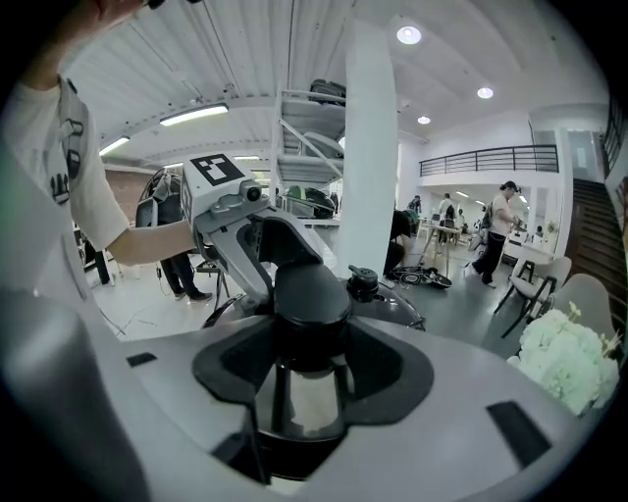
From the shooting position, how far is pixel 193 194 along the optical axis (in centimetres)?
11.9

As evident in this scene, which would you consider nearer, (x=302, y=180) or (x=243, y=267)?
(x=243, y=267)

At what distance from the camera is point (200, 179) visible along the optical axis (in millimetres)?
129

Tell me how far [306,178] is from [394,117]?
3.734ft

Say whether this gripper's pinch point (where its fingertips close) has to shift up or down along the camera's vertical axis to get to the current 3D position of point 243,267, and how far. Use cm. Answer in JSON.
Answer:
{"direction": "up", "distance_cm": 3.3}

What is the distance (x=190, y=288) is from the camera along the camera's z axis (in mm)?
1427

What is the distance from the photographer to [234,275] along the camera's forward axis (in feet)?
0.42

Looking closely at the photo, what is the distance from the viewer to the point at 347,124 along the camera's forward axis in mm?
756

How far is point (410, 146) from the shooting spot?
5.13 metres

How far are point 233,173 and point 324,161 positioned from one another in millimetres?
881

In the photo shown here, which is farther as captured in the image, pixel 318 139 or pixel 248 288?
pixel 318 139

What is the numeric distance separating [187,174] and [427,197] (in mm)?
8034

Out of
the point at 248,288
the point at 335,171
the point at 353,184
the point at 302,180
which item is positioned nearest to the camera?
the point at 248,288

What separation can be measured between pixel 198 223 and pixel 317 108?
1.20 m

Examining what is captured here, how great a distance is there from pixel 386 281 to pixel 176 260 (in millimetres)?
2427

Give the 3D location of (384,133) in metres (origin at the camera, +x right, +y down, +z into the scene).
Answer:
(0.392, -0.607, 0.652)

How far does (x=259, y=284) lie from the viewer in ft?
0.39

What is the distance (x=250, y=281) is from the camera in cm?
11.8

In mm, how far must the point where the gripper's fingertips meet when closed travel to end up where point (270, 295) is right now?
32

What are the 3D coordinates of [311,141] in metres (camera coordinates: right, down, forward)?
(-0.006, -0.744, 0.944)

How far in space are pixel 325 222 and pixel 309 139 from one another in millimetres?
613

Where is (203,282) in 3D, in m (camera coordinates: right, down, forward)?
(-1.657, 0.581, 1.933)

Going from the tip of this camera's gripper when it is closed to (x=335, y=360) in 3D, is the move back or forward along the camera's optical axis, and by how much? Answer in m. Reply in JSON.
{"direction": "back", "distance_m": 0.019}

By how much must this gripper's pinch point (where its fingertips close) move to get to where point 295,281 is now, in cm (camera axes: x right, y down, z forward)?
(-0.7, -2.1, 1.9)

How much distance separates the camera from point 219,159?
6.13 inches

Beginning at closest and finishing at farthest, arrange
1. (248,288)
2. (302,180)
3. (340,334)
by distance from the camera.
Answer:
(340,334) < (248,288) < (302,180)

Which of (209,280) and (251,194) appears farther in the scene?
(209,280)
